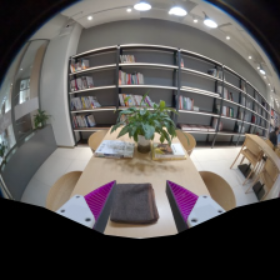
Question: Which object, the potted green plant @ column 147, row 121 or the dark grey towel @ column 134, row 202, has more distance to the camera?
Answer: potted green plant

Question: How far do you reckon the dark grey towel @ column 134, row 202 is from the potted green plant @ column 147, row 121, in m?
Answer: 0.43

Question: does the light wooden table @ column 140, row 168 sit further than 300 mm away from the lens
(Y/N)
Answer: Y

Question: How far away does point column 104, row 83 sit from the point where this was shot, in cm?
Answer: 189

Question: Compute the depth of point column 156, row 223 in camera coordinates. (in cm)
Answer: 32

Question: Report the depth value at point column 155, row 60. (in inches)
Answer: 66

